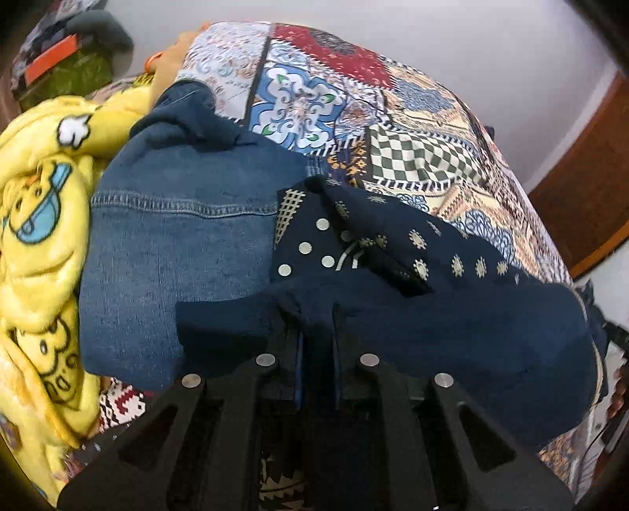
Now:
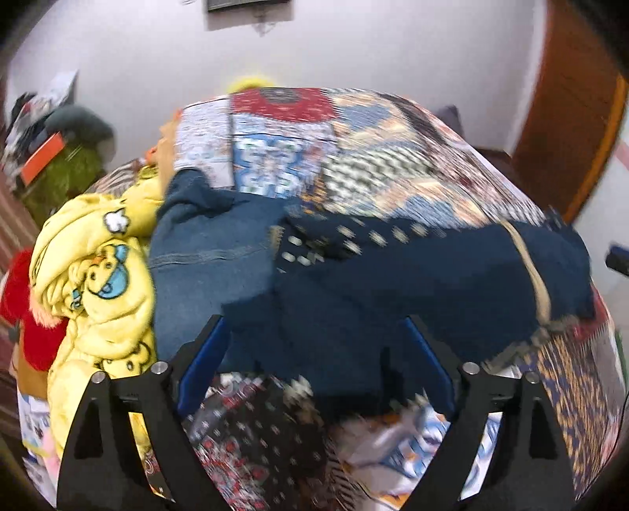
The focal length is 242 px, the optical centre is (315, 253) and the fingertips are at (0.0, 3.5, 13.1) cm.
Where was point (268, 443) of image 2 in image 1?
out of view
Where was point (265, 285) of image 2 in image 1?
[253, 276]
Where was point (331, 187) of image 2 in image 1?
[374, 161]
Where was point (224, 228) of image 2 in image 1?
[214, 171]
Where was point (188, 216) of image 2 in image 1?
[170, 142]
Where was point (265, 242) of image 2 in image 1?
[267, 206]
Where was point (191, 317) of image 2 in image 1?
[132, 296]
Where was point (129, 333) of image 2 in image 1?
[45, 300]
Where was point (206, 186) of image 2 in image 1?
[206, 105]
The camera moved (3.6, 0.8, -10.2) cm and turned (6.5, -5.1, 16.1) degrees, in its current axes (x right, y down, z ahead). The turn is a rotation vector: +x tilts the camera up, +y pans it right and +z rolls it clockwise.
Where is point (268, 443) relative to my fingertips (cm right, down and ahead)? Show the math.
In image 1: out of view, so can't triangulate
Depth: about 15.3 cm
Right of the camera: about -3.9 cm
Down from the camera: about 15.8 cm
From the fingertips = (right, down, depth) - fingertips = (-3.9, 15.8, 15.3) - (0.0, 3.5, 13.1) = (-3.9, 12.3, 2.2) cm
Would closing now pinch that exact spot? no
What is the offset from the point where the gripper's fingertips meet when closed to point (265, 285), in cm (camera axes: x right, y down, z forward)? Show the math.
In image 1: (253, 276)
Lens distortion: small
Without the rotation = (253, 276) rotated by (-6.5, 5.1, -16.1) degrees = (287, 317)
Shift in y = 317 - 285 = 32 px
Pixels from centre = 317 - 253 = 64 px
Depth = (focal length * move down - pixels from centre * move ahead) / shift = (242 * 0.8 - 64 * (-10.2)) / 32 = (193.6 - (-652.8)) / 32 = 846.4 / 32 = 26.4 cm
Right of the camera: about -5.6 cm
Down from the camera: about 3.6 cm
From the fingertips = (right, down, depth) - fingertips = (-5.6, 3.6, 26.4) - (0.0, 3.5, 13.1) = (-5.6, 0.1, 13.3) cm
Would closing now pinch that exact spot? no
